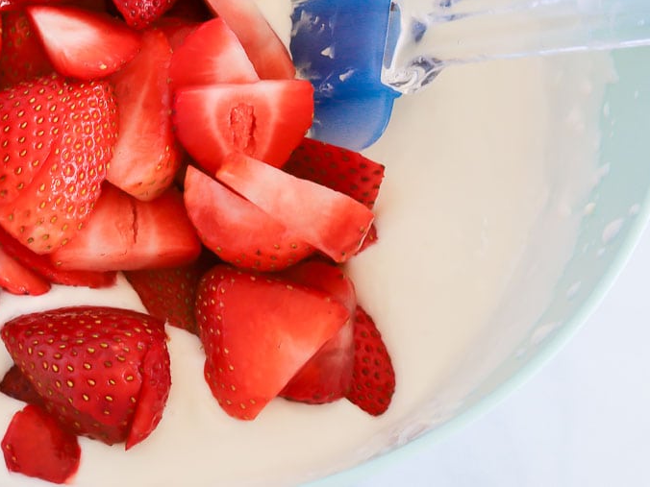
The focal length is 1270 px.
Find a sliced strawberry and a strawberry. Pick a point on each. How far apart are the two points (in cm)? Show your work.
Sliced strawberry: pixel (144, 123), depth ≈ 28.8 cm
Strawberry: pixel (98, 370), depth ≈ 26.4 cm
Offset in the image plane ≈ 5.2 cm
Depth offset = 28.8 − 26.4 = 2.4 cm
Total distance = √(offset in the image plane² + depth offset²) = √(5.2² + 2.4²) = 5.7 cm
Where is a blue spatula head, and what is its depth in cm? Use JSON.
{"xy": [350, 44], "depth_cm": 29.5}
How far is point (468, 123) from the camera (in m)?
0.303
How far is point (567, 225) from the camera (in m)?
0.293
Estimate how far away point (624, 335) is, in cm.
32.3
